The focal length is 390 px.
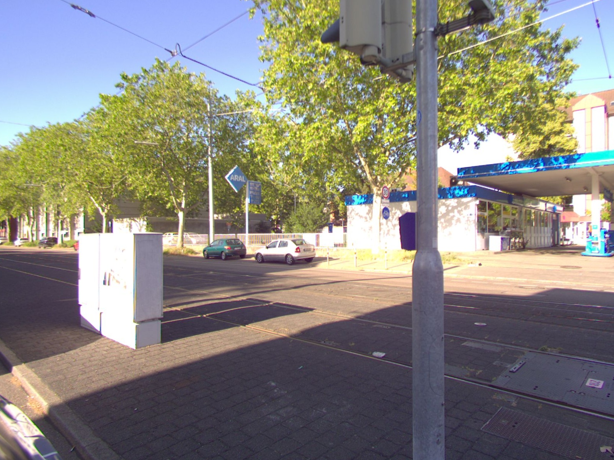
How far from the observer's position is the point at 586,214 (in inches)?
1892

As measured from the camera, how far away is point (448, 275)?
1506cm

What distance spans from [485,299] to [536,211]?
97.7 ft

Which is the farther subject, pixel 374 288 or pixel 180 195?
pixel 180 195

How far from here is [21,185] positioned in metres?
54.9

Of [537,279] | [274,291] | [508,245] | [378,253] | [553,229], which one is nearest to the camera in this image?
[274,291]

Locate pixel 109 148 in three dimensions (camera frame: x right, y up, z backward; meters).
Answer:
(-16.60, 6.69, -33.29)

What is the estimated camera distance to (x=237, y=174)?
102ft

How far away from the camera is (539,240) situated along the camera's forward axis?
33572 mm

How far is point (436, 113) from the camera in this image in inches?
73.6

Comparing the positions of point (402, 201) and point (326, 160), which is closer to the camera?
point (326, 160)

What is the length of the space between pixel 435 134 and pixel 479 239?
23243mm

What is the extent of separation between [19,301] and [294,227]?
92.3ft

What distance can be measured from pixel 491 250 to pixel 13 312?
23.0m

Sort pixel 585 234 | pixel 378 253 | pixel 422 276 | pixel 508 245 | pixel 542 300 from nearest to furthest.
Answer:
pixel 542 300 → pixel 422 276 → pixel 378 253 → pixel 508 245 → pixel 585 234

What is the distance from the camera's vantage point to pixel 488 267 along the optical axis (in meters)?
16.4

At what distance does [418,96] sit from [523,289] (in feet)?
31.8

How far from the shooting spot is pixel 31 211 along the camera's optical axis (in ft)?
240

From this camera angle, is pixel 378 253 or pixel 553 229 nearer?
pixel 378 253

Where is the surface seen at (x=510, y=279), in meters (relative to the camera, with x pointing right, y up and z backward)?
(7.29, -1.71, -13.48)

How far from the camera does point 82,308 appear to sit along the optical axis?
7.69 m

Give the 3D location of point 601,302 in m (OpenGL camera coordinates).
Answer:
(5.82, -1.39, -7.35)

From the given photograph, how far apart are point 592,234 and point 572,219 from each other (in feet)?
9.16
